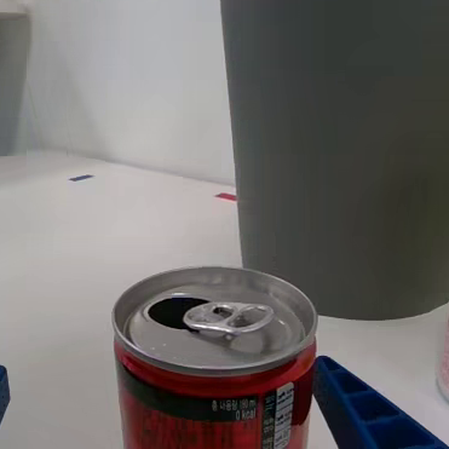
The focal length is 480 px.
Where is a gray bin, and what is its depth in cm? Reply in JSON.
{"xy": [339, 64], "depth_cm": 24.8}
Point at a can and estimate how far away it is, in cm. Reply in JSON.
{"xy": [214, 396], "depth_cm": 10.1}
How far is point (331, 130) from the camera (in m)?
0.264
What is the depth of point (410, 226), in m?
0.275
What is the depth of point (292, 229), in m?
0.303
